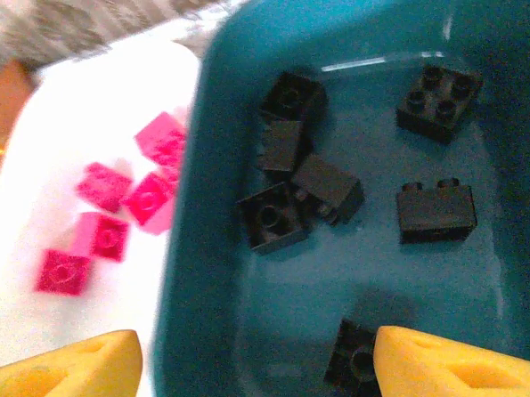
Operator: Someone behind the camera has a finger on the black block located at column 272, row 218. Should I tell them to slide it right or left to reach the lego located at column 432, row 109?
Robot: right
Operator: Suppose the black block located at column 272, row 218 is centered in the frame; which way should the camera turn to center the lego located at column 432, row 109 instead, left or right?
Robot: right
